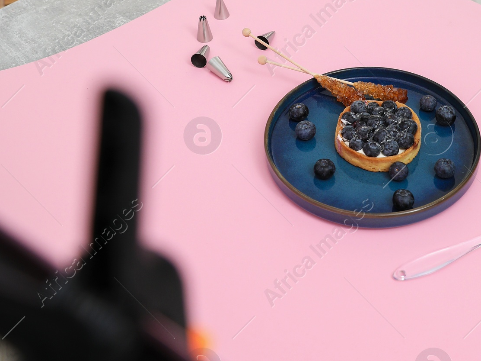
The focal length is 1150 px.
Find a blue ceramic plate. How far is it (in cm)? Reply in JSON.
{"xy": [358, 182], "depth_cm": 121.1}
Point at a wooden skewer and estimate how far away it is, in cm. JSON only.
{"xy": [289, 59], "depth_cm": 133.9}
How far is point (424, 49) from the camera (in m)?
1.377
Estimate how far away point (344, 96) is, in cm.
128.1
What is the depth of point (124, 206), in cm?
118.6
